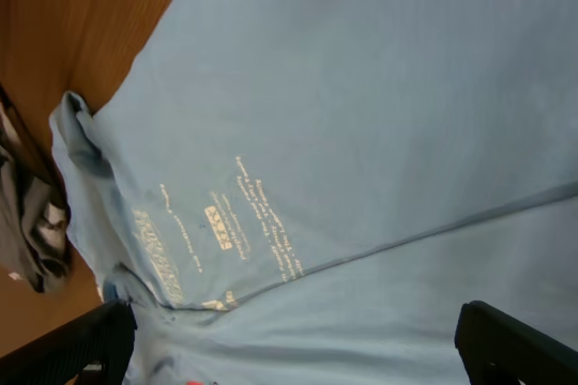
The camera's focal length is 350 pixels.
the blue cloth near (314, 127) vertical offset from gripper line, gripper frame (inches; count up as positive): 0.6
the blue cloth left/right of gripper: right
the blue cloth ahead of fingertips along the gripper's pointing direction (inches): 5.8
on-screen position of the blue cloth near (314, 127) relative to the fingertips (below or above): above
